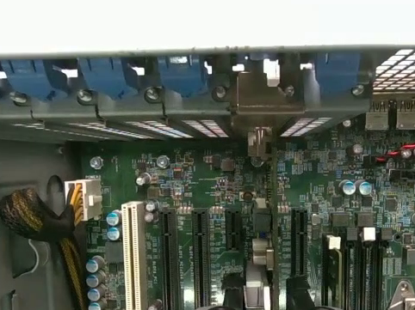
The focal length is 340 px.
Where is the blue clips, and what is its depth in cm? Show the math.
Location: (181, 72)
Endpoints: (160, 78), (206, 74)
Size in the image = √((206 - 160)² + (78 - 74)²) = 46 px
Physical size ≈ 1.2 cm
Distance = focal length × physical size / size in the image = 340 × 1.2 / 46 = 8.9 cm
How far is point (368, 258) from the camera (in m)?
0.212
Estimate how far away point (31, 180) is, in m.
0.174
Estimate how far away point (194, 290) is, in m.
0.216
